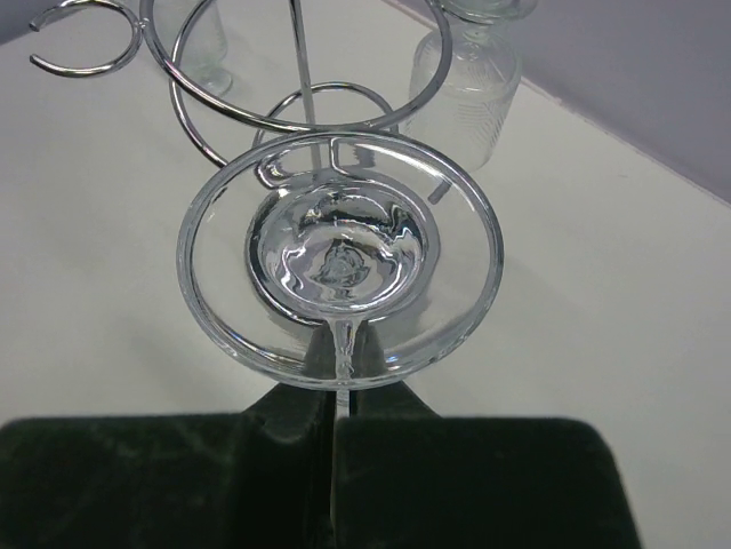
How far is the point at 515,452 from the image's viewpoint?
32mm

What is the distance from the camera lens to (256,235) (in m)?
0.108

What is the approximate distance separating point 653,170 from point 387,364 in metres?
0.510

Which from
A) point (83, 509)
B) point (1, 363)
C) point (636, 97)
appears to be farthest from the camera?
point (636, 97)

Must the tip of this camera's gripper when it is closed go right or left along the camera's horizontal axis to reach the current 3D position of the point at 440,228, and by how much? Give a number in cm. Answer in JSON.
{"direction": "right", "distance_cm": 2.3}

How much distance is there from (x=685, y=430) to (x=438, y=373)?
202 mm

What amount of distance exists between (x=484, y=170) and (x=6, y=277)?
1.598 ft

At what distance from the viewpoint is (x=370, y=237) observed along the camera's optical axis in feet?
0.360

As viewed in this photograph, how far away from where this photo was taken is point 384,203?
0.112m

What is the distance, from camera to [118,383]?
1.217ft

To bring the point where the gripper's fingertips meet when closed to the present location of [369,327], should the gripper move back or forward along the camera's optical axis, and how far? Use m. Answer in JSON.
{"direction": "back", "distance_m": 0.042}

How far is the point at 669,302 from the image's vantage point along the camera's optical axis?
1.348ft

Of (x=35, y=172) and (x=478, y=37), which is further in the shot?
(x=35, y=172)

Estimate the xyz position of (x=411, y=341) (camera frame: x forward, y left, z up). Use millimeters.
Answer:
(107, -10, -15)

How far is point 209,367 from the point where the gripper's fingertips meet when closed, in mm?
268

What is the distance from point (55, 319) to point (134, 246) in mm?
94

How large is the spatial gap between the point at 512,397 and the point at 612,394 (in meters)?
0.085

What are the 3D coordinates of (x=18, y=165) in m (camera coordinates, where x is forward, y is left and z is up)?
(0.485, 0.383, 0.122)

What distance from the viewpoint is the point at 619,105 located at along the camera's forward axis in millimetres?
502

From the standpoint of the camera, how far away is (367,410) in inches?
3.16

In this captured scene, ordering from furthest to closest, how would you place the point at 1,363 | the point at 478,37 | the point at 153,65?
the point at 153,65 > the point at 1,363 > the point at 478,37

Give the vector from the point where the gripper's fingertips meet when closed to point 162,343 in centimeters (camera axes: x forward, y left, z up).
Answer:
(23.9, 17.3, -3.8)

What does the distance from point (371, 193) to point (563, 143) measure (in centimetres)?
47.0

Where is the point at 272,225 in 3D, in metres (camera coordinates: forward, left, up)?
(0.110, 0.024, 0.012)

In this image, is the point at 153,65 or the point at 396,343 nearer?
the point at 396,343

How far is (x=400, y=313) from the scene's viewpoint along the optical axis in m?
0.107

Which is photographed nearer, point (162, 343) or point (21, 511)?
point (21, 511)
